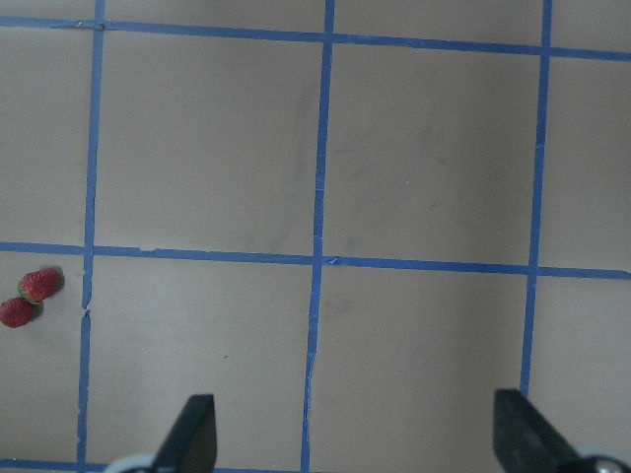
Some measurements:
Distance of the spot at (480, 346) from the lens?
19.8 in
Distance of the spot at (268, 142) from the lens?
19.2 in
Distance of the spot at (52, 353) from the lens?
19.3 in
